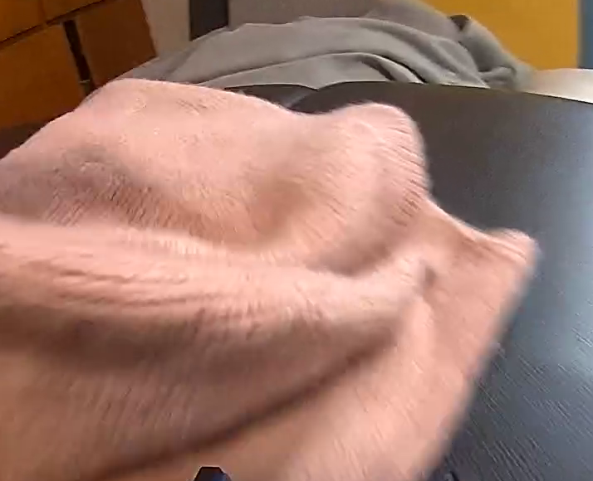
The spot at [237, 460] is at a depth of 12.4 cm.
The spot at [529, 166] is at a depth of 30.0 cm.
The spot at [225, 475] is at a depth of 10.9 cm.
The spot at [368, 100] is at a depth of 45.1 cm.
The spot at [164, 403] is at a depth of 12.6 cm.
The spot at [143, 456] is at a depth of 12.5 cm.
The spot at [142, 51] sits 160.7 cm from the camera.
In the real scene, the spot at [142, 51] and the spot at [225, 475] are separated by 173.6 cm, point to point.
